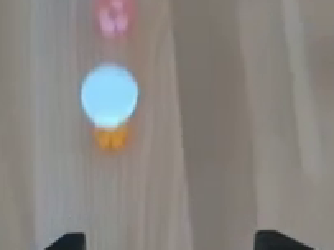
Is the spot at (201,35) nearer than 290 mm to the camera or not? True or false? False.
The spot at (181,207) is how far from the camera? About 301 mm.
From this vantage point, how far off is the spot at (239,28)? About 388 mm.
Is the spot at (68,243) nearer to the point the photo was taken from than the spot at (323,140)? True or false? True.
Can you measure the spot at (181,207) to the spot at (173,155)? About 31 mm.
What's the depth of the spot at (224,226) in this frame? About 344 mm.
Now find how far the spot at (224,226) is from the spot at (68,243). About 260 mm.
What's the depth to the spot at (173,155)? About 310 mm.
